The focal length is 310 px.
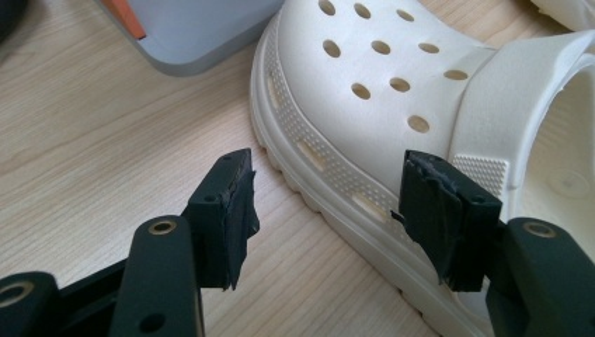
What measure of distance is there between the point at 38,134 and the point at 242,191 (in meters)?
0.147

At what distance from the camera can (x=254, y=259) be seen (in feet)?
0.521

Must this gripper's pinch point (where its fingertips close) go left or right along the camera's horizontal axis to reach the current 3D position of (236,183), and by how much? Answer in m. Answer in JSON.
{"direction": "left", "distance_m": 0.027}

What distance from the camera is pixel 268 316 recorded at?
151 millimetres

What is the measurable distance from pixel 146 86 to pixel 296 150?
10.4cm

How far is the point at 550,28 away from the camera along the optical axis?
10.20 inches

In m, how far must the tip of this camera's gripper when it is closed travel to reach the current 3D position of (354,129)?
0.028

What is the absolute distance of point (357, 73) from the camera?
0.431 feet

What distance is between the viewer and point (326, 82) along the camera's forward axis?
0.132 meters

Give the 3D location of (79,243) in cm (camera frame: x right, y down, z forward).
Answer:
(-10.7, 3.7, 14.8)

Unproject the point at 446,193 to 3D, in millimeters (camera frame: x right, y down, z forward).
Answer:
(38, 6, 77)

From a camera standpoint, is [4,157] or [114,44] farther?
[114,44]

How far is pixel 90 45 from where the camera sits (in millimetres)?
186

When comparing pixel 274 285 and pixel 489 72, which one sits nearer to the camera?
pixel 489 72

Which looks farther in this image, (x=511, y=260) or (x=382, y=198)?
(x=382, y=198)

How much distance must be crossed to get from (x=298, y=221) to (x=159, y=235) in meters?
0.108

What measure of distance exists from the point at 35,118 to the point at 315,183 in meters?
0.157

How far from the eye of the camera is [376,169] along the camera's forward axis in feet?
0.413

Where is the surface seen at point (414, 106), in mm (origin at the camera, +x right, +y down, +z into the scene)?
(46, -25, 121)

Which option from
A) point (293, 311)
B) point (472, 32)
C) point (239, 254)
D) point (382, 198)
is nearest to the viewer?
point (239, 254)

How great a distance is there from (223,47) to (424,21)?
116 millimetres

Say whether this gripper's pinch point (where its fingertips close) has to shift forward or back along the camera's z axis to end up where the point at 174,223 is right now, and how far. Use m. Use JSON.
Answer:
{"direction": "back", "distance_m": 0.041}

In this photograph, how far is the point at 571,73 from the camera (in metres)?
0.099

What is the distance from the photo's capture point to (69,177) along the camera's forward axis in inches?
6.23

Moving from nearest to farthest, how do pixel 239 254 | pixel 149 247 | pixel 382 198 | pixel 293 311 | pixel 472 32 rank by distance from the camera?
pixel 149 247, pixel 239 254, pixel 382 198, pixel 293 311, pixel 472 32

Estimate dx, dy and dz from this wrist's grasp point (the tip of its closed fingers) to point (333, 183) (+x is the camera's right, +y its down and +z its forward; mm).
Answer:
(7, 5, 33)

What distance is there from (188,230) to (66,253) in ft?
0.394
